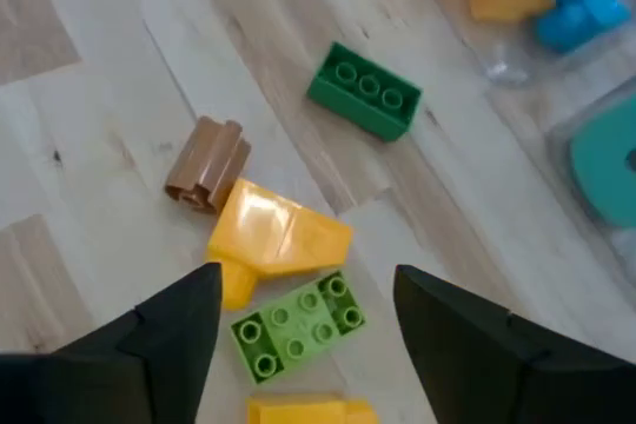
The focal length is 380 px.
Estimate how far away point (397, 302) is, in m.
0.103
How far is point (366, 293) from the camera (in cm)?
21.6
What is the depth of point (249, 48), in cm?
24.3
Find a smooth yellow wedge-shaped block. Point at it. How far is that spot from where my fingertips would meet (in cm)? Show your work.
Where the fingertips would meet: pixel (310, 278), depth ≈ 10.9 cm
Smooth yellow wedge-shaped block: pixel (309, 408), depth ≈ 16.4 cm
Forward = object depth - fingertip depth = 16.4 - 10.9 = 5.5 cm
Right of the fingertips ≈ 0.5 cm
Down from the fingertips ≈ 6.6 cm
Total distance = √(forward² + right² + down²) = √(5.5² + 0.5² + 6.6²) = 8.6 cm
